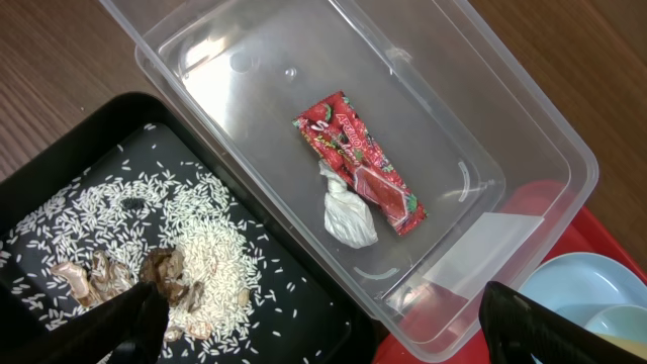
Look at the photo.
The camera's distance to the red tray at (587,237) comes out to 33.6 centimeters.
In camera coordinates, the black tray at (331,329) has a depth of 27.9 centimeters.
The longest visible dimension of the red snack wrapper at (331,126) is 13.6 centimeters.
